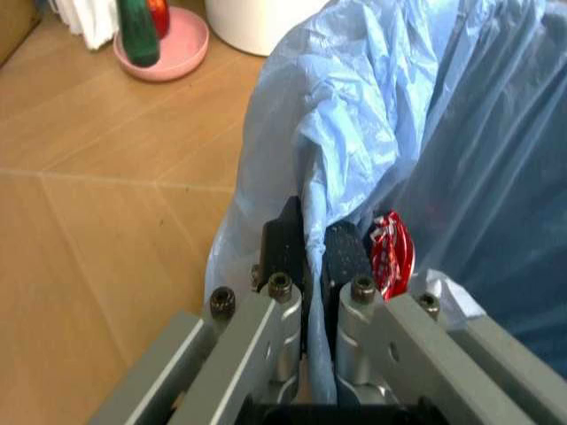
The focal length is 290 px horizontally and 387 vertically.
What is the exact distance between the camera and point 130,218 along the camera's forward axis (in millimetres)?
470

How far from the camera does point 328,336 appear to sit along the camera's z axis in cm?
10.0

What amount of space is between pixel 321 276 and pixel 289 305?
0.061 ft

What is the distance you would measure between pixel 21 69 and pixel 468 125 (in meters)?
0.822

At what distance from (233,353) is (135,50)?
0.694 meters

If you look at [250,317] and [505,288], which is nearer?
[250,317]

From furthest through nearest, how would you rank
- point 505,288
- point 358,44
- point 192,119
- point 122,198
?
1. point 192,119
2. point 122,198
3. point 505,288
4. point 358,44

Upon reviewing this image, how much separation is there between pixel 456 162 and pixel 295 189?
162 mm

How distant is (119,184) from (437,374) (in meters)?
0.544

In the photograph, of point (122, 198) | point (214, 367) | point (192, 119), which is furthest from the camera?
point (192, 119)

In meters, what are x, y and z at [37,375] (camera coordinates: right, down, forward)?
(-0.305, 0.152, 0.355)

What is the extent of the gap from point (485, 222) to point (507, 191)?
2.5 cm

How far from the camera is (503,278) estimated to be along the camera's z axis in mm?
234

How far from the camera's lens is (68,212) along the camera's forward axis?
0.463m

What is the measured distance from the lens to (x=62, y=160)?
51.0cm

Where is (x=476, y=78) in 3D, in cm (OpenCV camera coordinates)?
(13.0, -6.8, 19.0)

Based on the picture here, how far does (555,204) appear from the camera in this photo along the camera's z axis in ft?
0.655

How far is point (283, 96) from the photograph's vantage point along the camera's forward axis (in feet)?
0.447

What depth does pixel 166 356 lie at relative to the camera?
77 mm

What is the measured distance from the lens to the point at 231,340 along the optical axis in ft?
0.243

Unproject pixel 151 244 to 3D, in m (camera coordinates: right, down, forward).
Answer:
(-0.206, 0.037, 0.452)

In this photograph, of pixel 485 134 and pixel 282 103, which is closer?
pixel 282 103

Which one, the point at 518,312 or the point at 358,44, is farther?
the point at 518,312
